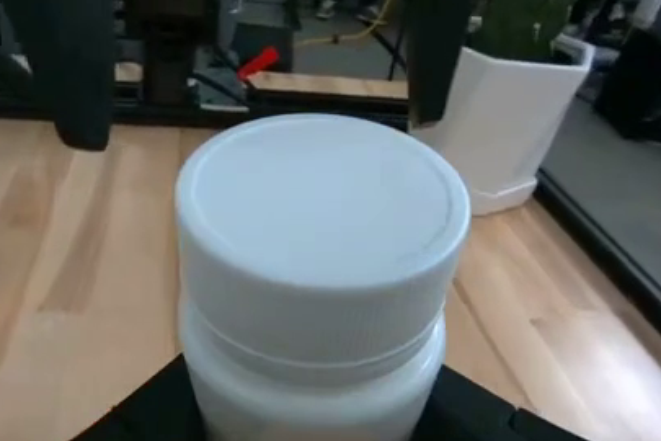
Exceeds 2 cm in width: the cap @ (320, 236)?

yes

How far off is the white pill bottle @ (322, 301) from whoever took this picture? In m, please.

0.053

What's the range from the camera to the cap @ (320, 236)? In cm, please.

5.6

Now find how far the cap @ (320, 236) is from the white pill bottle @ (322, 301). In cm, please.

0.8

